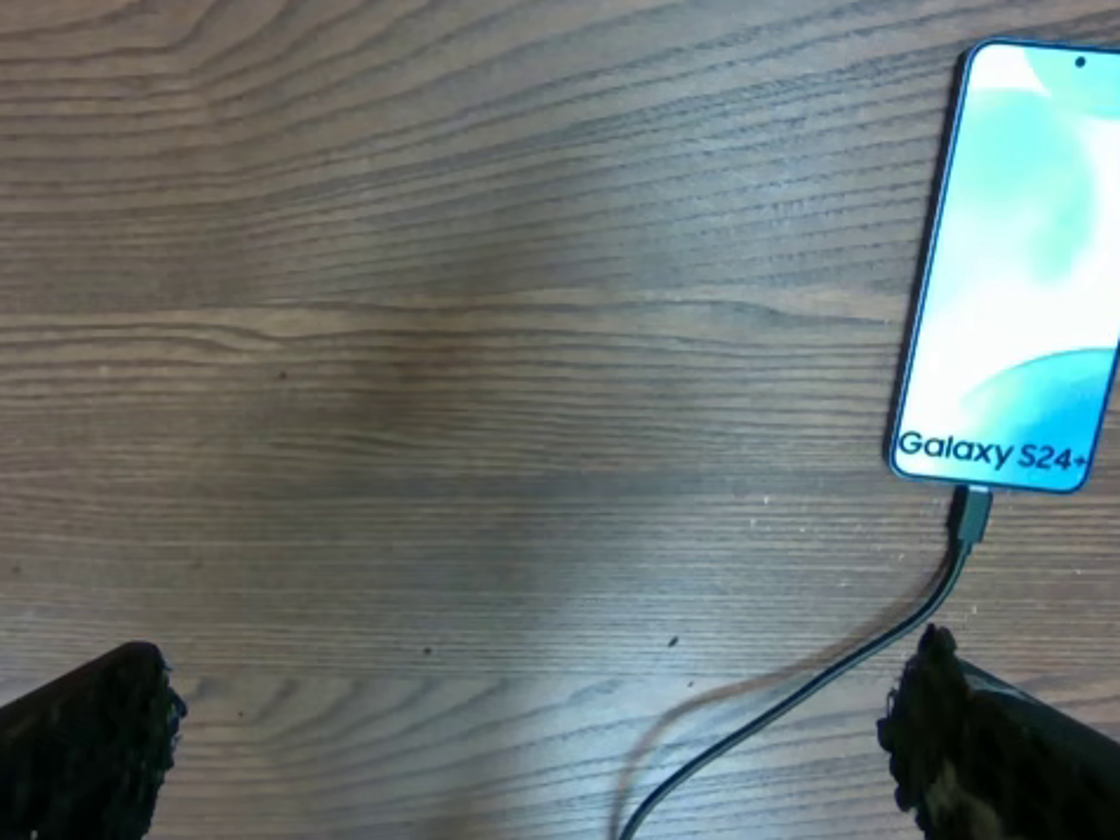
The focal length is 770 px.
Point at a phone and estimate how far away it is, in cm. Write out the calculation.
Location: (1069, 109)
Opposite edges: (996, 486), (1082, 48)
Apparent size = sqrt((1082 - 996)**2 + (486 - 48)**2) = 446 px
Actual size ~ 15.7 cm
Depth = focal length * actual size / apparent size = 770 * 15.7 / 446 = 27.1 cm
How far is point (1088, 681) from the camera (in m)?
0.314
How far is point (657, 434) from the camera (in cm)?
30.3
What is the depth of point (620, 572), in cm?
31.6
